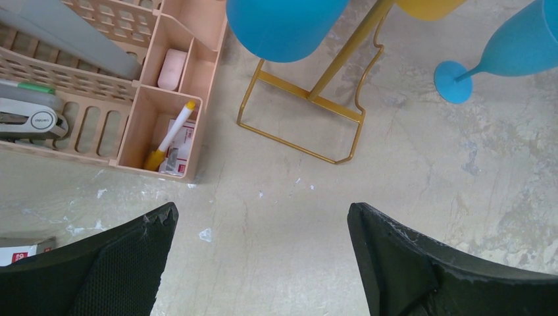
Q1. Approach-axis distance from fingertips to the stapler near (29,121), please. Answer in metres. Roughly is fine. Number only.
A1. 0.15

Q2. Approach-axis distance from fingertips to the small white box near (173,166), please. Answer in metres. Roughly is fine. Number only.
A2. 0.14

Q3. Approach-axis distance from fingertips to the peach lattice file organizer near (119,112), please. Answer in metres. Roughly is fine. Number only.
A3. 0.20

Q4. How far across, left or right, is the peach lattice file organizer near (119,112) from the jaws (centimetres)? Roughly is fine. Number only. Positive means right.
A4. -19

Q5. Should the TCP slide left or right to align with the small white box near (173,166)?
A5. left

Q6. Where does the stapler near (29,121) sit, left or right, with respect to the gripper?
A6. left

